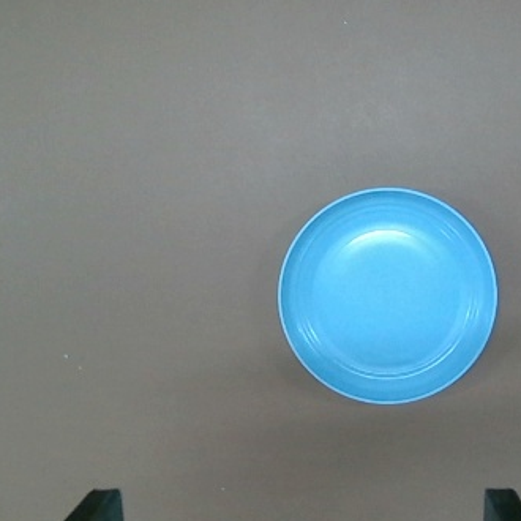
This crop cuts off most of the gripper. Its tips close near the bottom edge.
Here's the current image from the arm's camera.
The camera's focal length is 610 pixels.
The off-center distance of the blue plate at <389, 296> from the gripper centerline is 51mm to the right.
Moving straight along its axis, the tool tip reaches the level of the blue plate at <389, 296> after 409mm.
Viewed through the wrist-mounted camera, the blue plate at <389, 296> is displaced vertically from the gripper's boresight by 4mm up.
